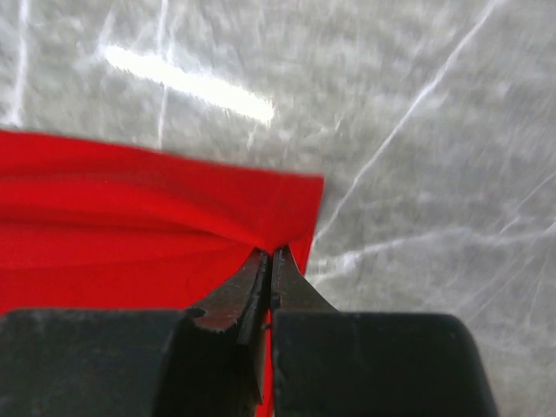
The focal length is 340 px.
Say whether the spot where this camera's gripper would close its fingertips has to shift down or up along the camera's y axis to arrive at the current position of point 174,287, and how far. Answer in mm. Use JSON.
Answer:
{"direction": "down", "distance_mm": 42}

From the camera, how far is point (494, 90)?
0.674ft

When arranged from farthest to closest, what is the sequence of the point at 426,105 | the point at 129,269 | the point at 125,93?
the point at 129,269
the point at 125,93
the point at 426,105

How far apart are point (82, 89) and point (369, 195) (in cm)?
21.3

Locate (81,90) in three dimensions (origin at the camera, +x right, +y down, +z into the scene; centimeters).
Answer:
(-14.3, -8.2, 23.7)

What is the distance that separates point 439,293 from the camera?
0.235m

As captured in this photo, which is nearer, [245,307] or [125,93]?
[245,307]

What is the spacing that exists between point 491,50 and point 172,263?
0.827 ft

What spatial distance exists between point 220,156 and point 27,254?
0.170 m

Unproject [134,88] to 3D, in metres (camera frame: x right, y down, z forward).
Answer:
(-0.103, -0.081, 0.232)

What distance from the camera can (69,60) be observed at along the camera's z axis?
0.234m

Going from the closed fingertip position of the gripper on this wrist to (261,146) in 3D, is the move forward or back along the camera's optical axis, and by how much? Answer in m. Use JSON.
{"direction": "forward", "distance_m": 0.081}

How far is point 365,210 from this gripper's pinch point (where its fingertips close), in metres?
0.101

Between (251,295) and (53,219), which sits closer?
(251,295)

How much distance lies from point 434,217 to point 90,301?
0.262 metres

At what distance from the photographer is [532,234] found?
0.720 feet

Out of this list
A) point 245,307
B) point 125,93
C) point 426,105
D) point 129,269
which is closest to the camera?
point 245,307

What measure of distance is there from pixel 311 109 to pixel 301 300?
0.535ft

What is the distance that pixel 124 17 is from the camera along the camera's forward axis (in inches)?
8.81

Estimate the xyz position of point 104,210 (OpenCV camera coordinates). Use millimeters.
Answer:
(-128, 3, 241)

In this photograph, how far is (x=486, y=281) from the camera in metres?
0.229

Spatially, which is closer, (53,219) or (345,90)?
(345,90)

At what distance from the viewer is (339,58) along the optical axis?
213 mm

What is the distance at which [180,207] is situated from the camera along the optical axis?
23.4 centimetres

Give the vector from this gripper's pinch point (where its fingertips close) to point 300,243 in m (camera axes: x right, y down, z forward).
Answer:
(0.016, 0.007, 0.088)

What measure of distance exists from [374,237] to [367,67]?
110mm

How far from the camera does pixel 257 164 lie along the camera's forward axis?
9.16 inches
